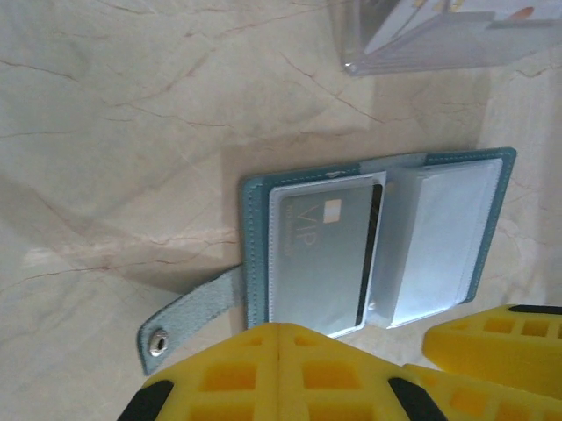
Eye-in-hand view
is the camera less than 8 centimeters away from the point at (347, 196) no
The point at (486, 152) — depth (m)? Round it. It's 0.19 meters away.
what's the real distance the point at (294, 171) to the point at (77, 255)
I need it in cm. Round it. It's about 9 centimeters.
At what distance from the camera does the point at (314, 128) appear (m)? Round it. About 0.15 meters.
